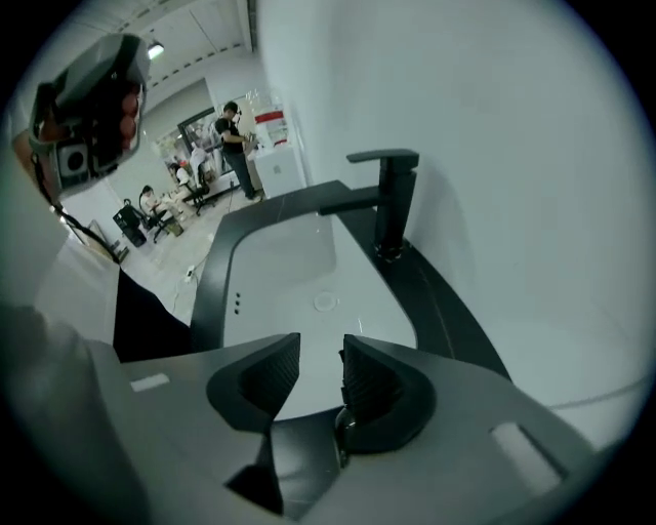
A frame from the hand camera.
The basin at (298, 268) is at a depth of 400 mm.
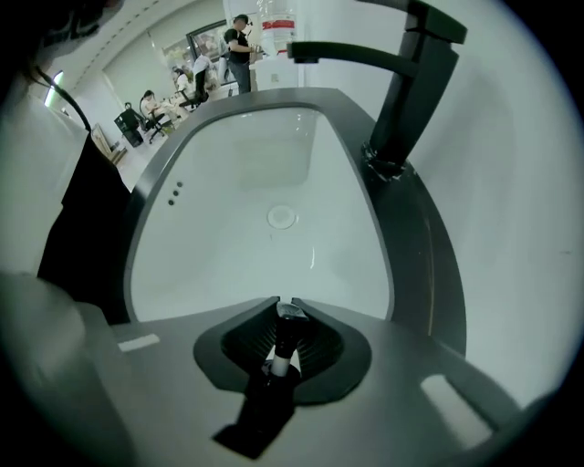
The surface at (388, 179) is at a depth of 148 mm.
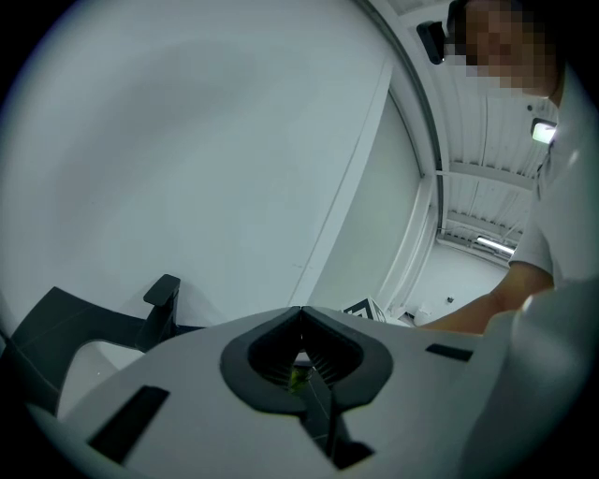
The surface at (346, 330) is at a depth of 69 mm.
